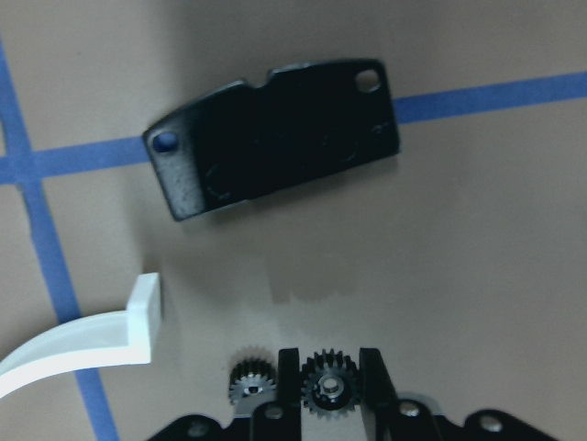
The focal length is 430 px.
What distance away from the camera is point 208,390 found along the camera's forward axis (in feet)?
0.626

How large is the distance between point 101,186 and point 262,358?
99mm

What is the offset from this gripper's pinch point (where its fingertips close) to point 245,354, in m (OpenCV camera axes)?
(-0.035, 0.001, 0.027)

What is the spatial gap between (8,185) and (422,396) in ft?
0.639

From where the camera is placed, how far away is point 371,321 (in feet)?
0.622

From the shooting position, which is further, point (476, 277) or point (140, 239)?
point (476, 277)

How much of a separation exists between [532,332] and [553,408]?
0.160ft

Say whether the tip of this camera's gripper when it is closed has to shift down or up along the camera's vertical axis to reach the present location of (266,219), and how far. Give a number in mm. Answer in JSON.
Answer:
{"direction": "up", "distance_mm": 59}

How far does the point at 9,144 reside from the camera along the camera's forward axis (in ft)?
0.505

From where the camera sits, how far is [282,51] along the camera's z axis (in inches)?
6.10

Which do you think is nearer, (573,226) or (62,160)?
(62,160)

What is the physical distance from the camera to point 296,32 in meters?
0.154

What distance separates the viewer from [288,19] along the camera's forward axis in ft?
0.499

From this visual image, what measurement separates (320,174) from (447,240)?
6.6 cm

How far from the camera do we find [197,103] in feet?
0.483

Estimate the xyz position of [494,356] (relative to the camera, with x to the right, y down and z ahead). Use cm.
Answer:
(9.4, 6.3, 20.2)

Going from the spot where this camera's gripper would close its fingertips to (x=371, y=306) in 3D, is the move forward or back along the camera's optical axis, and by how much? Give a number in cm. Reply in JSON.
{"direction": "forward", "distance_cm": 2.7}

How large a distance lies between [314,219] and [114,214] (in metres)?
0.078

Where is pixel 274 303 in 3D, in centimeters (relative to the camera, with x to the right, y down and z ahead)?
(-0.9, 3.5, 18.2)

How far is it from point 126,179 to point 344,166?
0.271ft

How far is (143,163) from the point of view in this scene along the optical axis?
161mm

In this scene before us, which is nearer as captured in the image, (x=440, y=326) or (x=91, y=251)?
(x=91, y=251)

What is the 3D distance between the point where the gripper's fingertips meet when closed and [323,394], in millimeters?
15

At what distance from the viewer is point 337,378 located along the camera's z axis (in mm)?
145

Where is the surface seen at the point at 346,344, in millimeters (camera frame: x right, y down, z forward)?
(23, 55, 192)
